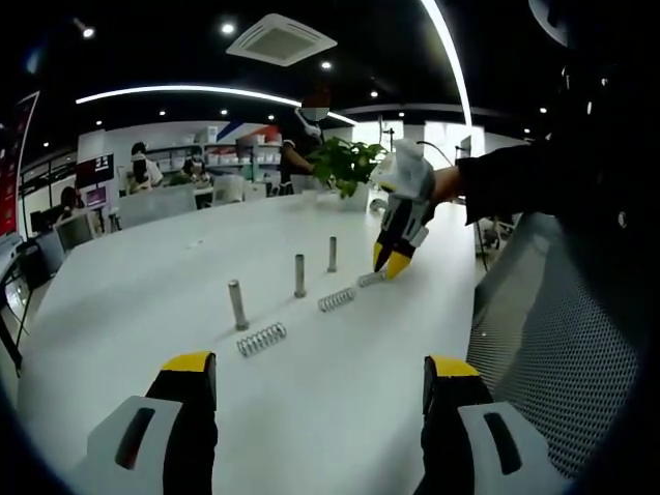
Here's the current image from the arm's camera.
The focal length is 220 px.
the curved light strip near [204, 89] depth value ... 223.2 centimetres
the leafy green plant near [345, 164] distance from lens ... 82.1 centimetres
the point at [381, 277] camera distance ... 34.8 centimetres
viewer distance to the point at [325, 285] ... 32.7 centimetres
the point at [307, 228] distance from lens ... 64.5 centimetres
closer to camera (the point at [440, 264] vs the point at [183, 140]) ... the point at [440, 264]
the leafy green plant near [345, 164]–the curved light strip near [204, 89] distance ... 313.3 centimetres
